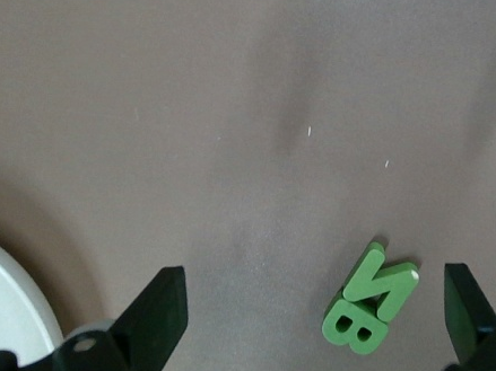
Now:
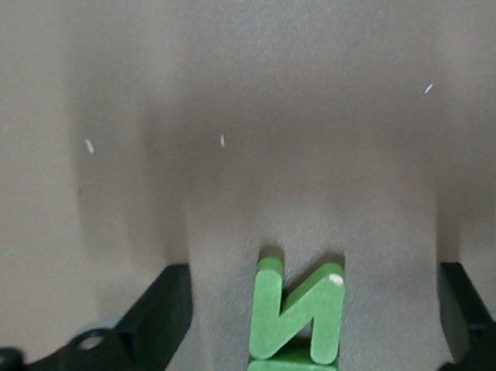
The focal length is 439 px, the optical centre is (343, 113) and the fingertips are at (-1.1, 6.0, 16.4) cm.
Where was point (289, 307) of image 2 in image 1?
[379, 278]
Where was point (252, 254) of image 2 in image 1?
[370, 236]
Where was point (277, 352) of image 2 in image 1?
[358, 300]
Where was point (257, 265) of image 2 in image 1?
[368, 244]
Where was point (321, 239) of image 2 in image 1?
[412, 246]
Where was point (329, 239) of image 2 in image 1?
[417, 248]
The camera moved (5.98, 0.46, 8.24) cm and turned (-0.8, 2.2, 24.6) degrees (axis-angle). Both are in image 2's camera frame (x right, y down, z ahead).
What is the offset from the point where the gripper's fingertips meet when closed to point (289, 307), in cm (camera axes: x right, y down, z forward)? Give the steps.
In image 1: (379, 278)
Lens distortion: small
Without the rotation = (379, 278) rotated by (0.8, -2.2, -24.6) degrees = (426, 244)
Parallax in x = 426 − 289 = 137 px
Pixels from centre = 426 − 343 = 83 px
Depth = (focal length × move right − pixels from centre × move ahead) / parallax = (439 × 5.98 − 83 × 8.24) / 137 = (2625.22 − 683.92) / 137 = 1941.3 / 137 = 14.2 cm
Right of the camera = (x − centre x) × depth / focal length = (289 − 343) × 14.2 / 439 = -1.7 cm
Down from the camera = (y − centre y) × depth / focal length = (307 − 113) × 14.2 / 439 = 6.3 cm
Offset = (right, down, depth) − fingertips = (-1.7, 6.3, 14.2) − (-1.1, 6.0, 16.4) = (-0.6, 0.3, -2.2) cm
Is that point where the fingertips would close? yes
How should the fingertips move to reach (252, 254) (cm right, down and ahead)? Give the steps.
In image 1: (370, 236)
Lens distortion: small
Without the rotation = (370, 236) rotated by (0.8, -2.2, -24.6) degrees = (401, 210)
Parallax in x = 401 − 252 = 149 px
Pixels from centre = 401 − 343 = 58 px
Depth = (focal length × move right − pixels from centre × move ahead) / parallax = (439 × 5.98 − 58 × 8.24) / 149 = (2625.22 − 477.92) / 149 = 2147.3 / 149 = 14.4 cm
Right of the camera = (x − centre x) × depth / focal length = (252 − 343) × 14.4 / 439 = -3.0 cm
Down from the camera = (y − centre y) × depth / focal length = (254 − 113) × 14.4 / 439 = 4.6 cm
Offset = (right, down, depth) − fingertips = (-3.0, 4.6, 14.4) − (-1.1, 6.0, 16.4) = (-1.9, -1.4, -2.0) cm
Is that point where the fingertips would close? maybe
